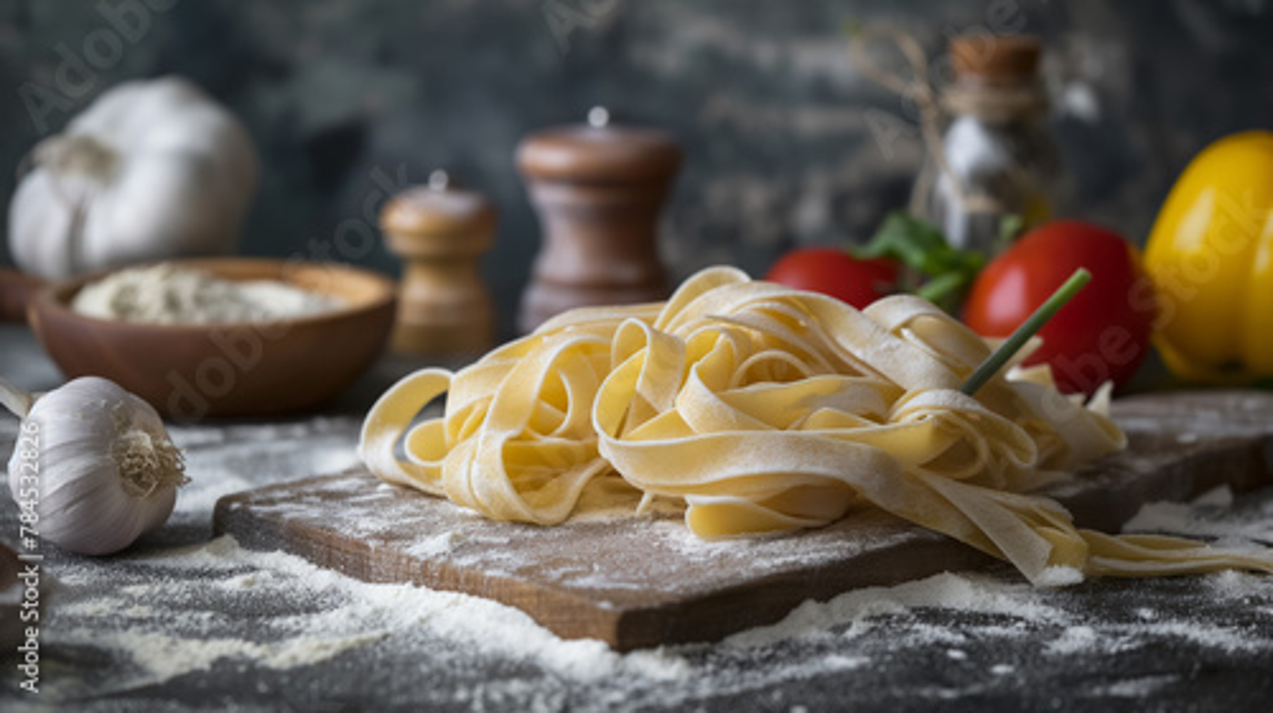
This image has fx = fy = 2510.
What depth does the camera see the wooden bowl at (227, 347) at? (Unit: m) 0.945
Please compute the straight-line distance between the wooden bowl at (227, 347) and the salt shaker at (597, 215). (Unit: m) 0.203
What is the Euclidean distance between the white flour in bowl at (192, 299) and the red tomato at (1085, 317)? (Unit: m) 0.349
I want to know how far the salt shaker at (597, 215) is from the camera. (Unit: m) 1.085
